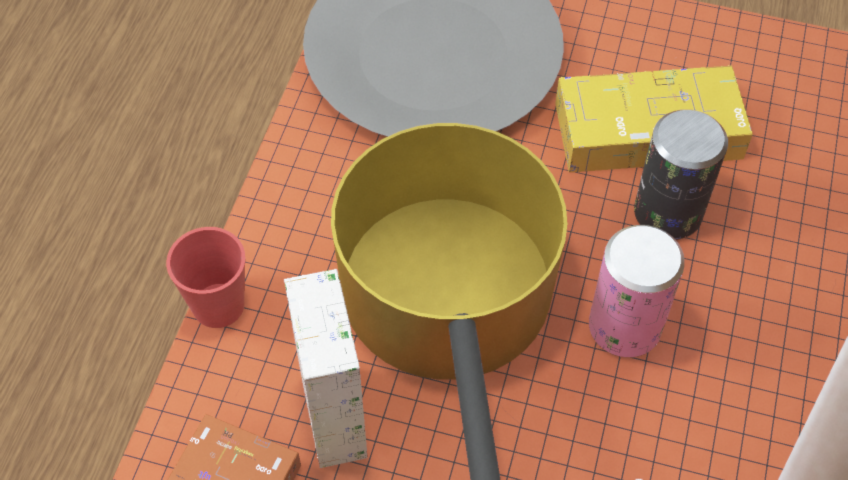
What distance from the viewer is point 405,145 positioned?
111.0 centimetres

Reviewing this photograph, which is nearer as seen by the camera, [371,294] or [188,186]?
[371,294]

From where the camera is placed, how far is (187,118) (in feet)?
7.184

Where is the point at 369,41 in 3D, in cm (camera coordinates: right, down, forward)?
(-5.7, -20.9, 130.0)

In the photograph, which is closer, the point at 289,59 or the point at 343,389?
the point at 343,389

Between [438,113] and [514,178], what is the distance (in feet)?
0.509

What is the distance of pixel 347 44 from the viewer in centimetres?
129.2

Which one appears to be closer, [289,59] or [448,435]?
[448,435]

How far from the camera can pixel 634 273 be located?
1.008 m

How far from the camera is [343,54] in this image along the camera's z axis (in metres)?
1.283

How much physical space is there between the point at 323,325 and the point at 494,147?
27.2 cm

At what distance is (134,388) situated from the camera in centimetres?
190.4

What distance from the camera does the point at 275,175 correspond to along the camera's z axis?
3.971 feet

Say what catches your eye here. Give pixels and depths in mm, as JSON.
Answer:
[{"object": "pot", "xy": [449, 257], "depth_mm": 1155}, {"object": "can", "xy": [635, 290], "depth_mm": 1004}]

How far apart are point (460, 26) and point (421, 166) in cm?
23.5

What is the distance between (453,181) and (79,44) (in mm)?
1334

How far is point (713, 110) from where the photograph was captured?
1203 millimetres

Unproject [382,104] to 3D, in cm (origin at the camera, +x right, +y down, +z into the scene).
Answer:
(-4.2, -13.7, 124.9)
